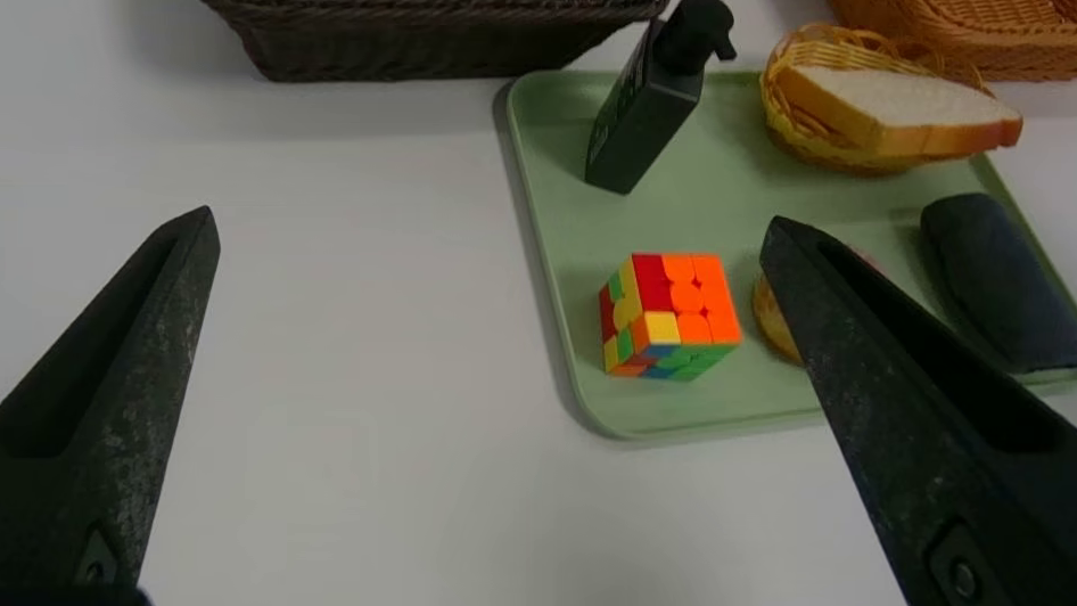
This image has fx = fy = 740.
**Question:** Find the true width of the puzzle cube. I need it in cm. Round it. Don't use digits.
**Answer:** seven centimetres

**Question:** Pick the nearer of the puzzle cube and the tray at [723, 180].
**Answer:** the puzzle cube

